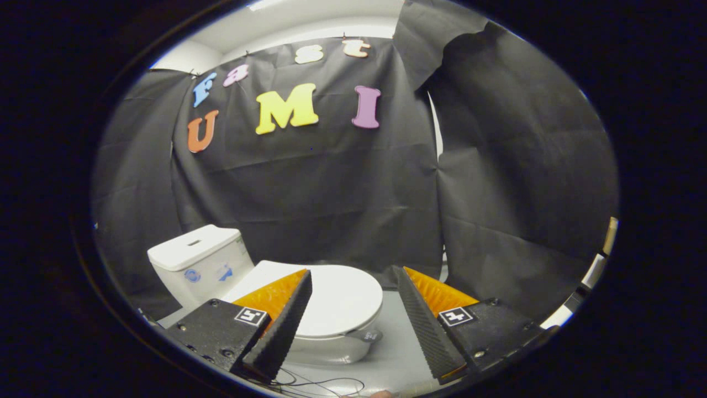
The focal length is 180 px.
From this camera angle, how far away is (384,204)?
1048 millimetres

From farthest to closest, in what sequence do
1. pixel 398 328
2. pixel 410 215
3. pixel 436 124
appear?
1. pixel 410 215
2. pixel 436 124
3. pixel 398 328

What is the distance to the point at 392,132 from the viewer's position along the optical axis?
923mm

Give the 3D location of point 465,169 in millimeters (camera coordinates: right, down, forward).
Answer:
(453, -154, 645)

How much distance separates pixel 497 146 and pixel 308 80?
1077 millimetres

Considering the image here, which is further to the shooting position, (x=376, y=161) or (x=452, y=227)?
(x=376, y=161)

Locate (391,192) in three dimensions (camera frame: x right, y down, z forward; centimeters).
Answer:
(19.1, -6.4, 102.2)

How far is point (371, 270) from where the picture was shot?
44.80 inches

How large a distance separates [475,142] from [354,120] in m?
0.637

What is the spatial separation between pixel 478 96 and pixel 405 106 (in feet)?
1.609

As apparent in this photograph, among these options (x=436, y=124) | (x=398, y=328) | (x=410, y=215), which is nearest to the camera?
(x=398, y=328)

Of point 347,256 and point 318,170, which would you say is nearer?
point 318,170

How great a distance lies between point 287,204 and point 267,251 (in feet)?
1.436

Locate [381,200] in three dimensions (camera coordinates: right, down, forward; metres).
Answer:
(0.135, -0.006, 1.044)

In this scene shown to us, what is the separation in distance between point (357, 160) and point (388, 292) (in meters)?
0.913

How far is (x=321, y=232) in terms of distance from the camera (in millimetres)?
1081

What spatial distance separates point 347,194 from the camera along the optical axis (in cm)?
103.5

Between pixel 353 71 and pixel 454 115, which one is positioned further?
pixel 353 71

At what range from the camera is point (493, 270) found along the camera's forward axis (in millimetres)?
454

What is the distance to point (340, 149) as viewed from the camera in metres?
0.956

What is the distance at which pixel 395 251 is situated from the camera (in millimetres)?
1075

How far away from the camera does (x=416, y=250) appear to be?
39.16 inches

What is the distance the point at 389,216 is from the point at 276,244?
0.768 m
